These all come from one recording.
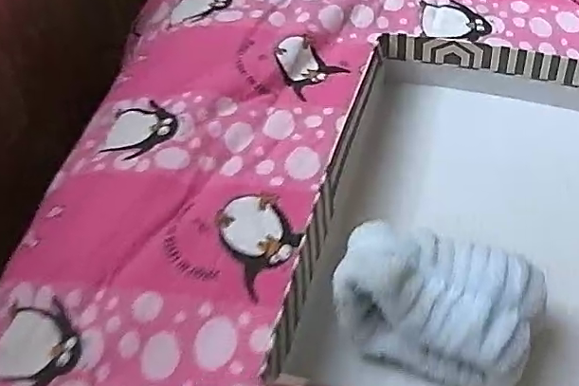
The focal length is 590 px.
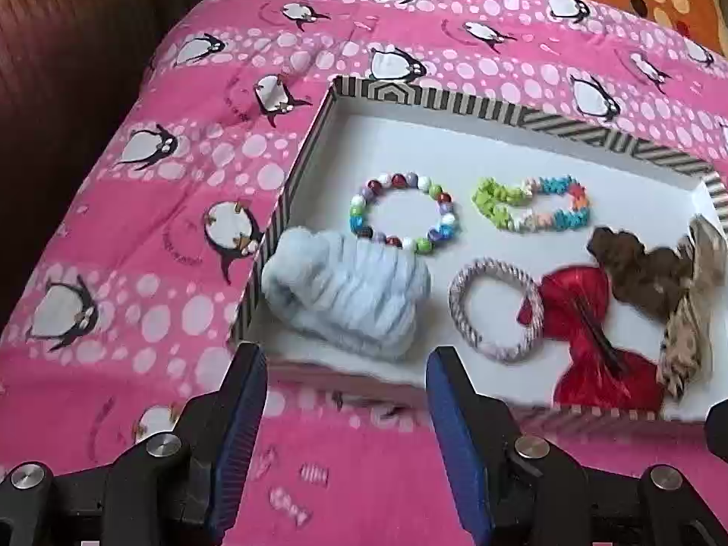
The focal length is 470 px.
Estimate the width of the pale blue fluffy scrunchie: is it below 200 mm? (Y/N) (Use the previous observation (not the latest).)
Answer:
Y
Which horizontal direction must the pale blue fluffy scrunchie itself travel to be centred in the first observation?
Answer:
left
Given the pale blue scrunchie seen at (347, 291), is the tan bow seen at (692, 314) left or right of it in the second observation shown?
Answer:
right
